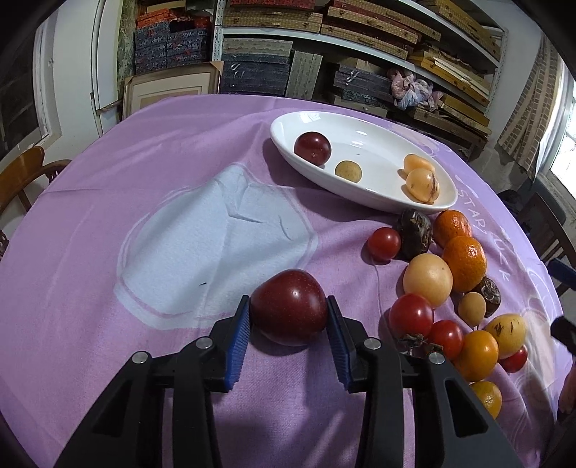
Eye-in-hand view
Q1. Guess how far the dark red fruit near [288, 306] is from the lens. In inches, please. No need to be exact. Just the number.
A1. 4

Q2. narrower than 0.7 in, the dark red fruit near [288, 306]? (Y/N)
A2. N

